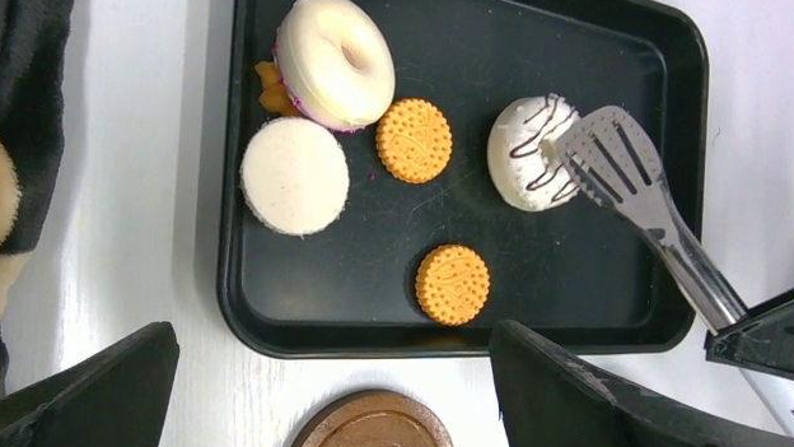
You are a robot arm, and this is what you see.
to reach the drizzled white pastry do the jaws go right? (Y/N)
Y

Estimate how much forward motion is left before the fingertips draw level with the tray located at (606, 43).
The axial distance from the jaws to the tray is 11.2 in.

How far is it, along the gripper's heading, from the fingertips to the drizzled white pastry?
To be level with the drizzled white pastry, the gripper must still advance 6.9 in.

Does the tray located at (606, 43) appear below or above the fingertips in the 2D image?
In the 2D image, the tray located at (606, 43) is above the fingertips.

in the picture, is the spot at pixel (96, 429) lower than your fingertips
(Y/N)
Y.

